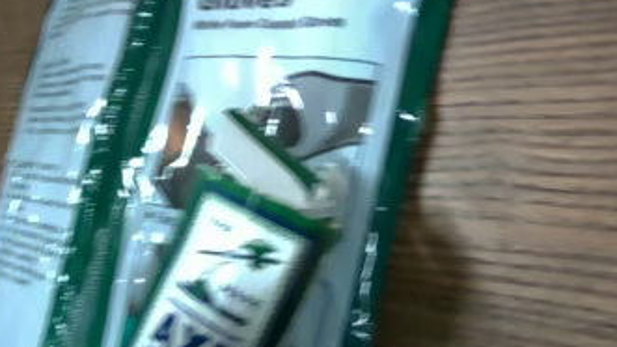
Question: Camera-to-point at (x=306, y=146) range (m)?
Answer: 0.133 metres

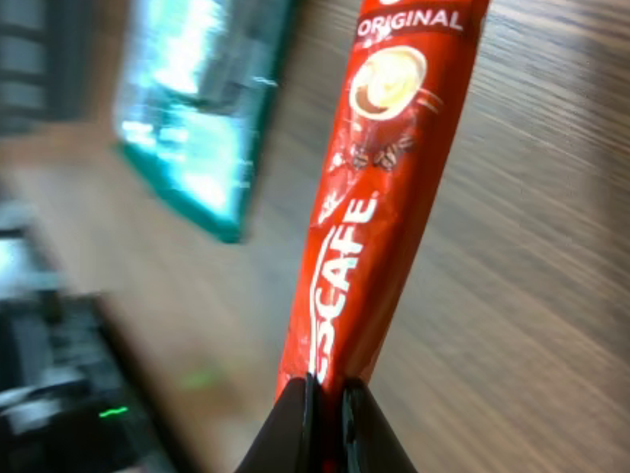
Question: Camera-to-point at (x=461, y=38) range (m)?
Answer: 0.089 metres

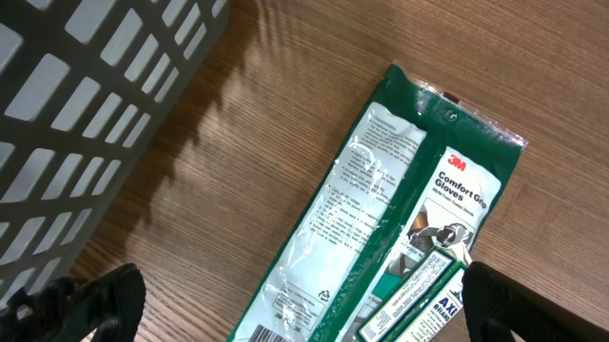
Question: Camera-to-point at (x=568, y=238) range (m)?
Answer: 0.259 metres

